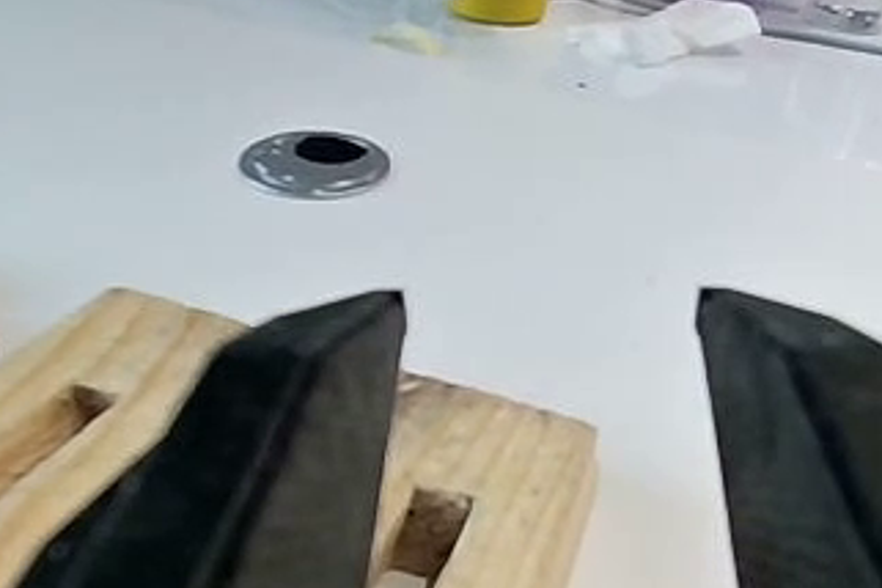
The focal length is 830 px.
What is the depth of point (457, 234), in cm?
30.6
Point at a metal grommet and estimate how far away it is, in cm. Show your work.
Position in the image: (314, 166)
Endpoints: (240, 164), (388, 164)
Span in the image = 388 − 240 = 148 px
Physical span ≈ 5.8 cm
Distance = focal length × physical span ÷ span in the image = 830 × 5.8 ÷ 148 = 32.5 cm
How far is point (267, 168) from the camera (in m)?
0.328
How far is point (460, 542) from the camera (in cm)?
16.1
